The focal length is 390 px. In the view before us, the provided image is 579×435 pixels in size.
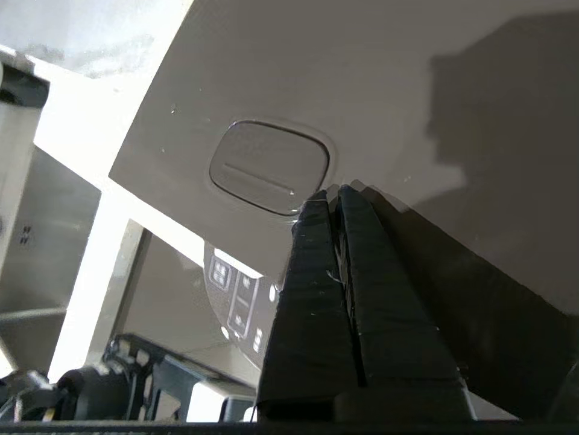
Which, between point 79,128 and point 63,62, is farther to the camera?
point 79,128

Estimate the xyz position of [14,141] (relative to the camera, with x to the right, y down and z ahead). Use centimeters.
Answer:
(-72.0, -19.9, 105.8)

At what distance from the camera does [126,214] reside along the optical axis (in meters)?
0.72

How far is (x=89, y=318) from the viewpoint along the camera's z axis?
741mm

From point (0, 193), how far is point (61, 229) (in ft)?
0.58

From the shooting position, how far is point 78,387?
511 mm

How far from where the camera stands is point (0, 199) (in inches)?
42.10

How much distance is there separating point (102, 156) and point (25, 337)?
672 mm

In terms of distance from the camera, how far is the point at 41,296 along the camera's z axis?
1186 mm

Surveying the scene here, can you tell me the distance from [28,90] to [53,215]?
14.62 inches

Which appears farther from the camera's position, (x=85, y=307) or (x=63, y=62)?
(x=85, y=307)

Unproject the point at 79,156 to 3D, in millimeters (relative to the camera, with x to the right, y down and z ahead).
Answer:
(-415, -120, 797)

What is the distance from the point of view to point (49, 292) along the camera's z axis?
3.927 ft

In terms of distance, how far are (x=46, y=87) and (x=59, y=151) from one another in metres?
0.19

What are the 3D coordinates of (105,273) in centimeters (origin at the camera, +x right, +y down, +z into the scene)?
(-33.8, 10.5, 73.8)

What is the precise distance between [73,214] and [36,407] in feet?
2.76

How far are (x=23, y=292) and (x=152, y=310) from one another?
0.65 metres

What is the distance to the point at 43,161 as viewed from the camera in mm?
1097

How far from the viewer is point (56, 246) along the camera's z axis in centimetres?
118.4

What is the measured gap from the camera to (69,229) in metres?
1.20
